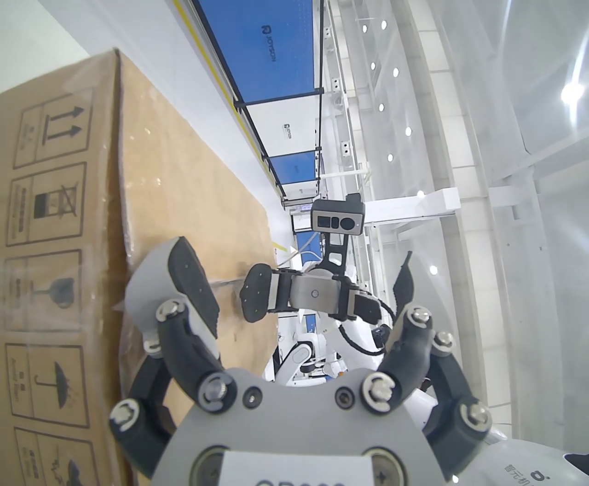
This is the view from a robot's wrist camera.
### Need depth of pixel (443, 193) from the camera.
5589 mm from the camera.

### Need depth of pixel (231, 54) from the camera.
2082 mm from the camera.

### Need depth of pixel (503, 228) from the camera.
4678 mm from the camera.

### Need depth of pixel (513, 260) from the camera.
4453 mm from the camera.

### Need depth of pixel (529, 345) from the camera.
3980 mm from the camera.

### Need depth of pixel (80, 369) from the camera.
79 mm from the camera.

